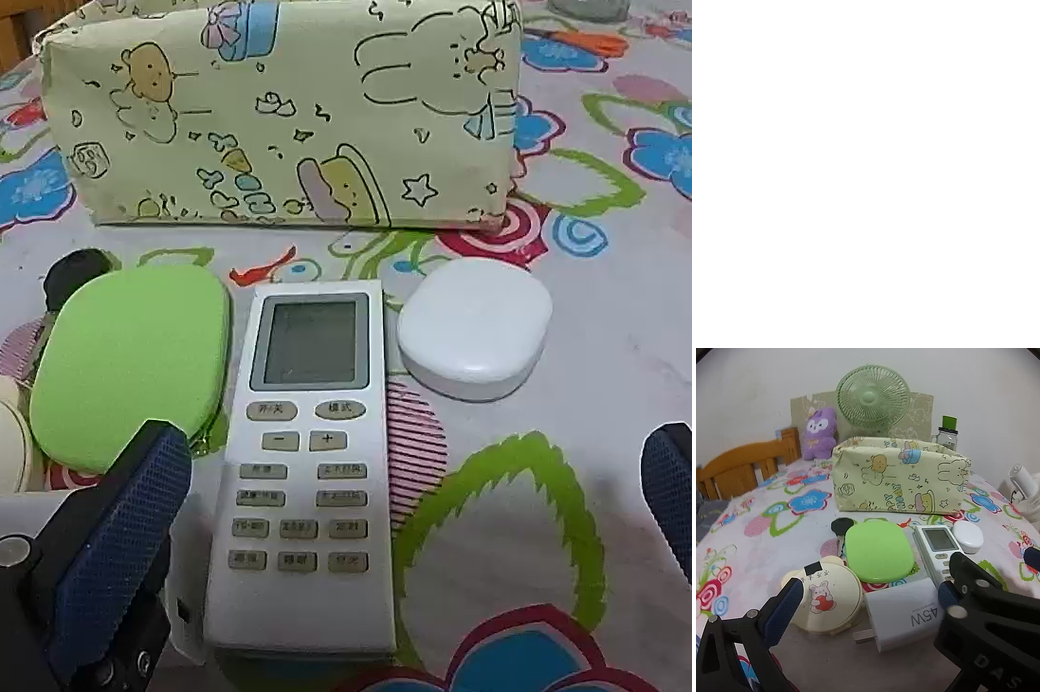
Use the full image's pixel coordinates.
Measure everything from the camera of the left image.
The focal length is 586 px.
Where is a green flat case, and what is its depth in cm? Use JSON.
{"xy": [131, 365], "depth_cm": 18.2}
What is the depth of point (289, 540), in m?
0.13
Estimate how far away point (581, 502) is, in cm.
15.2
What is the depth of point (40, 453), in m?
0.16
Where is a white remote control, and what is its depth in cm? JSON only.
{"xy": [311, 460], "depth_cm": 14.4}
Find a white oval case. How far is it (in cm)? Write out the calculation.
Pixel: (475, 329)
Endpoints: (405, 301), (540, 355)
Apparent span = sqrt((540 - 405)^2 + (355 - 301)^2) = 145 px
True span: about 4.7 cm
Distance from the camera = focal length * true span / apparent span = 586 * 4.7 / 145 = 19.0 cm
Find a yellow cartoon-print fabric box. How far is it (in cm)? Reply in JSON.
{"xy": [285, 101], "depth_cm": 20.4}
